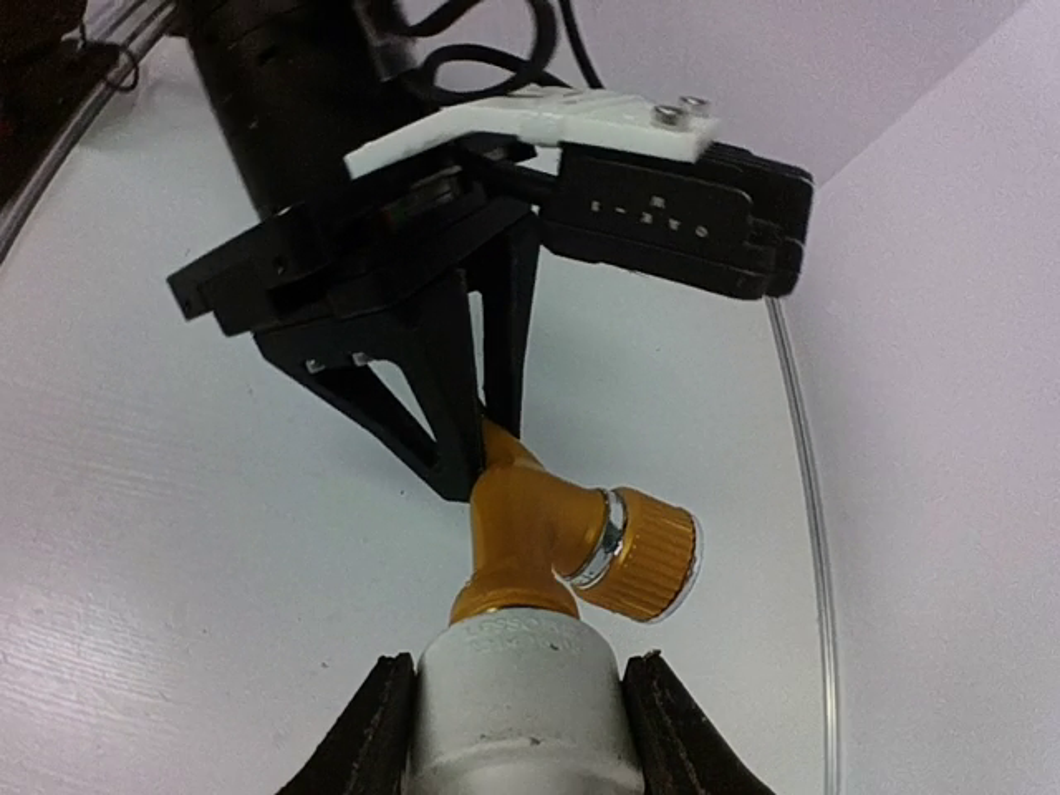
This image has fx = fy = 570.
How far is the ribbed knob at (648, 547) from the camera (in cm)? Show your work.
True span ≈ 3.5 cm
Opposite edges: (621, 613), (666, 504)
Span in pixels = sqrt((666 - 621)^2 + (613 - 504)^2) = 118 px
Depth = focal length * true span / span in pixels = 570 * 3.5 / 118 = 16.9 cm
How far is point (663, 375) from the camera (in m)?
0.484
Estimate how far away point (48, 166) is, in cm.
31.2
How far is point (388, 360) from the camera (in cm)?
14.0
